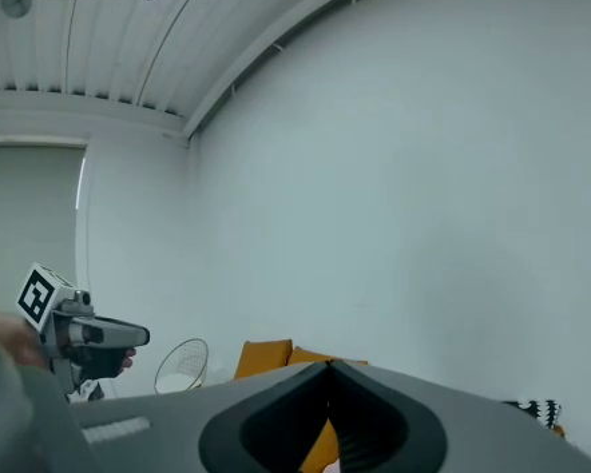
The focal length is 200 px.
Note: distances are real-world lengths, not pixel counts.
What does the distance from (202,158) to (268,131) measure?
3.877 ft

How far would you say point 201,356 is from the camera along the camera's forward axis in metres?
1.817

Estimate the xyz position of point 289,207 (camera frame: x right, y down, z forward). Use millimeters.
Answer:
(-37, -172, 1224)

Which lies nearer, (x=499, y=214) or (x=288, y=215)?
(x=499, y=214)

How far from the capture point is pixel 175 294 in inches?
78.61

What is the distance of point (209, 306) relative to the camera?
77.62 inches

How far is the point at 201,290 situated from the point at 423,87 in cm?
245.4

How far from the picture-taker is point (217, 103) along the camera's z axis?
2.061m

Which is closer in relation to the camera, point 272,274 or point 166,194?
point 272,274

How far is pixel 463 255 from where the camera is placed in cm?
58.7

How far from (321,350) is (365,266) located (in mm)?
546

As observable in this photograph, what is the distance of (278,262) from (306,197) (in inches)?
17.15

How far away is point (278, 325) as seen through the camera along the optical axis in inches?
48.88

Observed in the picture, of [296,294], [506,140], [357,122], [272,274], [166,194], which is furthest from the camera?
[166,194]

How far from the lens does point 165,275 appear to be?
6.494 feet

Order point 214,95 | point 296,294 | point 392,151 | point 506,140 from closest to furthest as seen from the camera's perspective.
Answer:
1. point 506,140
2. point 392,151
3. point 296,294
4. point 214,95

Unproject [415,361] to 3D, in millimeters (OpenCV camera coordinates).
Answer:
(501, 534, 661)

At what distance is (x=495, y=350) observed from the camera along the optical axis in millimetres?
446

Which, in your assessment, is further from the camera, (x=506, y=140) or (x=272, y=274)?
(x=272, y=274)

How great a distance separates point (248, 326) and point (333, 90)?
1.709m

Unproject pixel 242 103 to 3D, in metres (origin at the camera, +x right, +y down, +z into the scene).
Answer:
(-0.516, -1.225, 1.750)

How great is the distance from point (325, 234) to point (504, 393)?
1104 millimetres

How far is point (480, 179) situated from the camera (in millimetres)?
555
